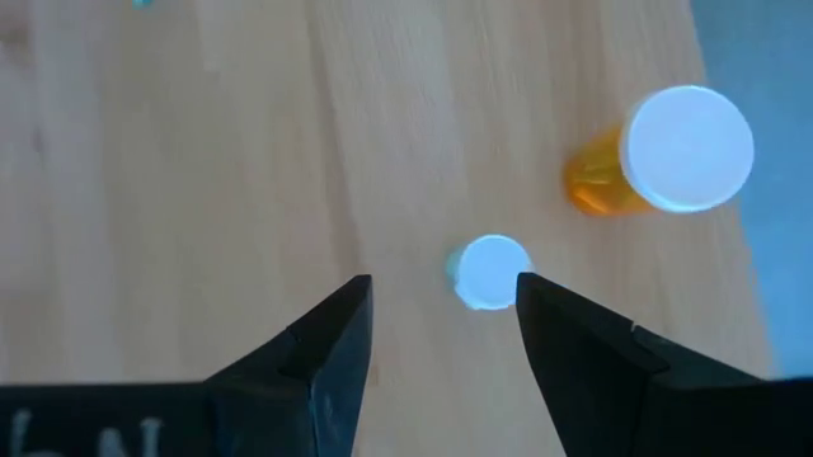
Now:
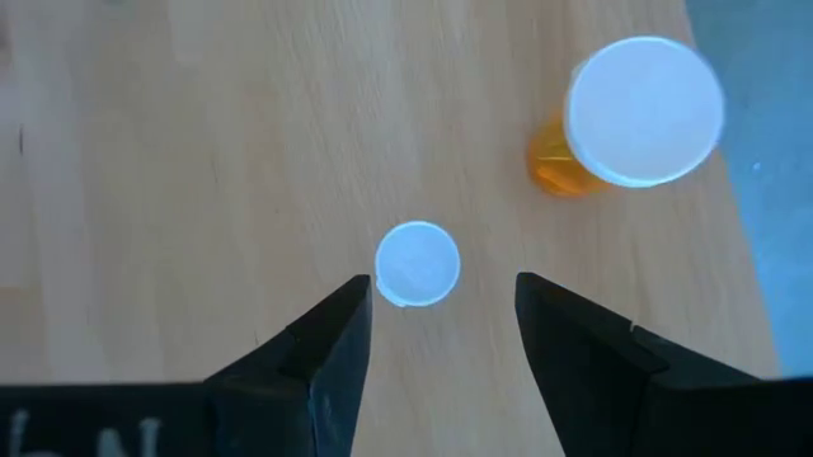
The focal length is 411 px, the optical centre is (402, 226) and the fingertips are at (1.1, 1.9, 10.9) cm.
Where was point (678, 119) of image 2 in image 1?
[714, 158]
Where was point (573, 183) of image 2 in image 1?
[605, 205]
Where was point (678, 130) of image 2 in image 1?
[713, 166]
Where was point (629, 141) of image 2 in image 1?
[674, 173]
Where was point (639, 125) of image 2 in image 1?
[682, 160]
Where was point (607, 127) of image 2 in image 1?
[657, 160]
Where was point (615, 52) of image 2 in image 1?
[665, 98]
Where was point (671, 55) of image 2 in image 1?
[711, 103]
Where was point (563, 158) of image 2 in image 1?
[599, 181]
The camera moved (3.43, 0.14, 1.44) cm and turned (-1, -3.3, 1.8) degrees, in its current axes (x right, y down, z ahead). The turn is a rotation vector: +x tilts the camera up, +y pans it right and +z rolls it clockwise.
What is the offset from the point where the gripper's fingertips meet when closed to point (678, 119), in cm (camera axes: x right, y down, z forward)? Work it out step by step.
In image 1: (714, 158)
Lens distortion: small
Without the rotation = (714, 158) rotated by (1, 3.3, -1.8) degrees = (752, 137)
Disparity in x = 752 - 678 = 74 px
Pixels from centre = 752 - 402 = 350 px
Depth = (focal length * move right - pixels from centre * move ahead) / disparity = (411 * 3.43 - 350 * 1.44) / 74 = (1409.73 - 504) / 74 = 905.73 / 74 = 12.2 cm
Right of the camera = (x - centre x) * depth / focal length = (678 - 402) * 12.2 / 411 = 8.2 cm
Down from the camera = (y - centre y) * depth / focal length = (119 - 226) * 12.2 / 411 = -3.2 cm
Offset = (right, down, depth) - fingertips = (8.2, -3.2, 12.2) - (1.1, 1.9, 10.9) = (7.1, -5.1, 1.3) cm
Between the fingers? no
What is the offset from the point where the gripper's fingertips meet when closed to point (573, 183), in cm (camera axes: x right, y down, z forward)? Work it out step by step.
In image 1: (605, 205)
Lens distortion: small
Without the rotation = (605, 205) rotated by (1, 3.3, -1.8) degrees = (635, 190)
Disparity in x = 635 - 573 = 62 px
Pixels from centre = 635 - 402 = 233 px
Depth = (focal length * move right - pixels from centre * move ahead) / disparity = (411 * 3.43 - 233 * 1.44) / 62 = (1409.73 - 335.52) / 62 = 1074.21 / 62 = 17.3 cm
Right of the camera = (x - centre x) * depth / focal length = (573 - 402) * 17.3 / 411 = 7.2 cm
Down from the camera = (y - centre y) * depth / focal length = (183 - 226) * 17.3 / 411 = -1.8 cm
Offset = (right, down, depth) - fingertips = (7.2, -1.8, 17.3) - (1.1, 1.9, 10.9) = (6.1, -3.7, 6.4) cm
Between the fingers? no
